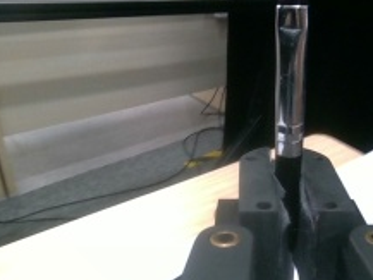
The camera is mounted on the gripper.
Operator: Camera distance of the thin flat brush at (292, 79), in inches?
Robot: ~3.2 in.
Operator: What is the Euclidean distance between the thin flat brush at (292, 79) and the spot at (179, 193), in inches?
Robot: ~14.2 in.
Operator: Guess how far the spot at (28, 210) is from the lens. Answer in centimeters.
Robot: ~143.9 cm.
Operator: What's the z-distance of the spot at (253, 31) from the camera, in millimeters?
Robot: ~1232 mm.
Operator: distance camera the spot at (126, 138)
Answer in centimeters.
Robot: ~181.4 cm.
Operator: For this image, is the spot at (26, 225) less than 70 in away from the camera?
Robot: Yes.
